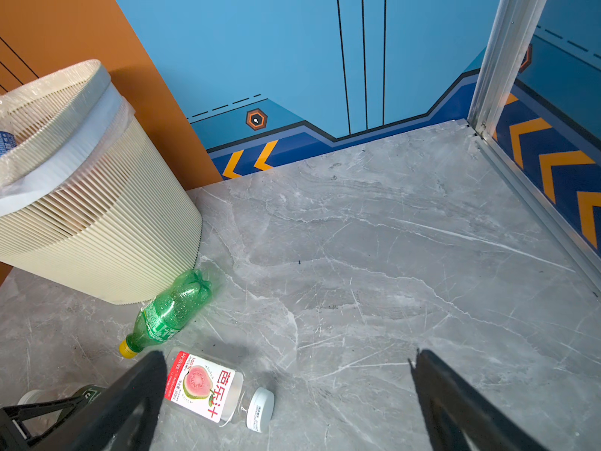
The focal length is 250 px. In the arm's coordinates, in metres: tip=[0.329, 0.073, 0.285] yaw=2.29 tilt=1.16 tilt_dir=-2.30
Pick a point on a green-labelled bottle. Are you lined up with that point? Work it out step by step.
Green-labelled bottle: at (166, 315)
Spot straight below the gripper: (350, 413)
Error right in the image: about -0.251 m
Error up in the image: about 0.114 m
Image right, in the arm's axes = (cos(yaw), sin(yaw)) = (cos(2.29), sin(2.29)) = (-0.659, 0.752)
Image up, in the arm's axes = (-sin(yaw), cos(yaw)) = (-0.752, -0.659)
Move = error right * image right + error up * image up = -0.251 * (-0.659, 0.752) + 0.114 * (-0.752, -0.659) = (0.080, -0.264) m
Goal = tip + move = (0.329, 0.073) + (0.080, -0.264) = (0.409, -0.191) m
Distance to move = sqrt(0.080^2 + (-0.264)^2) = 0.276 m
Lined up (within 0.02 m)? 0.276 >= 0.02, so no
